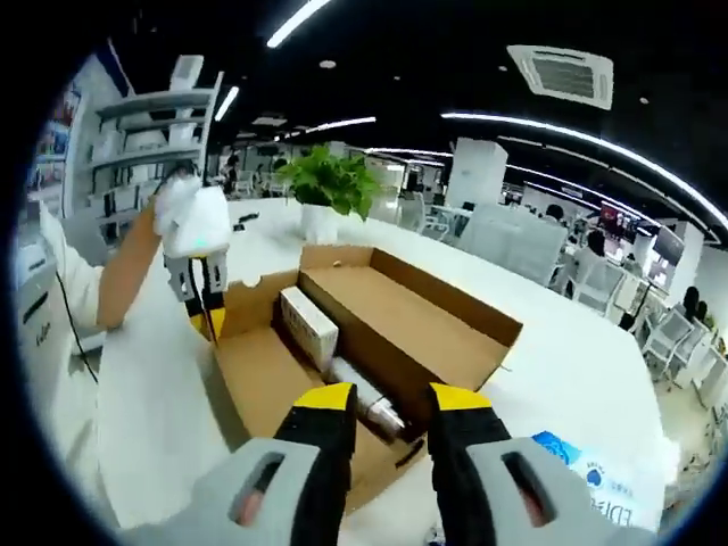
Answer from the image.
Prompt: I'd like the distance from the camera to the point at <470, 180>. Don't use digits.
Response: Four hundred seventy-seven centimetres.

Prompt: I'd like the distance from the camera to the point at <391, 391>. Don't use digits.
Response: Twenty-four centimetres.

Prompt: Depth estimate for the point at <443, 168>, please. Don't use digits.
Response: Four hundred ninety centimetres.

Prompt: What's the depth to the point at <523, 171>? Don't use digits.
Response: Four hundred thirty-six centimetres.

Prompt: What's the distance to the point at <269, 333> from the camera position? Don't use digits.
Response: Thirty-three centimetres.

